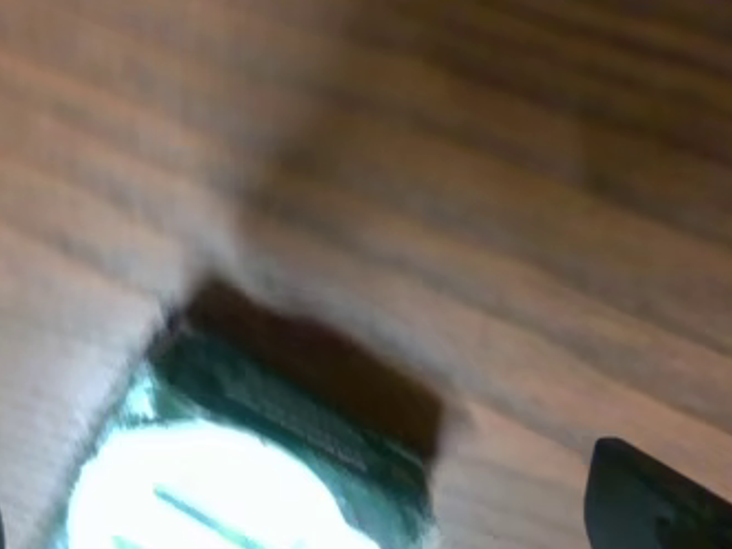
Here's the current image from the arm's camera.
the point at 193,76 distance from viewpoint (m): 0.14
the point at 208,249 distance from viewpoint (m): 0.15
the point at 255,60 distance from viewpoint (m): 0.14
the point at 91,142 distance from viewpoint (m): 0.15
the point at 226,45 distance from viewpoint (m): 0.14
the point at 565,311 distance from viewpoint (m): 0.15
